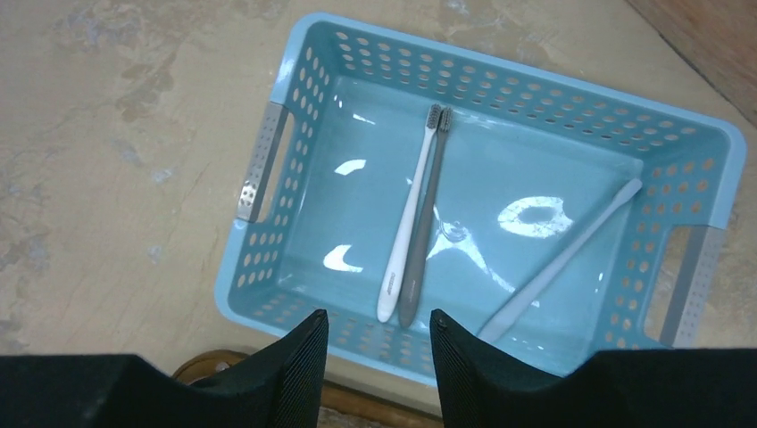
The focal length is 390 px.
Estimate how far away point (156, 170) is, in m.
0.342
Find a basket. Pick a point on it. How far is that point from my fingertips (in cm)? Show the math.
Where the fingertips would meet: at (379, 314), depth ~ 14.6 cm
Basket: at (555, 135), depth ~ 32.1 cm
Ahead = object depth - fingertip depth = 32.1 - 14.6 = 17.5 cm
Right of the fingertips ~ 14.4 cm
Down from the fingertips ~ -10.5 cm
Straight-line distance = sqrt(ahead**2 + right**2 + down**2) = sqrt(17.5**2 + 14.4**2 + (-10.5)**2) = 25.0 cm
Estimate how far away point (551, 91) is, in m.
0.254
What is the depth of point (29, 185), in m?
0.349
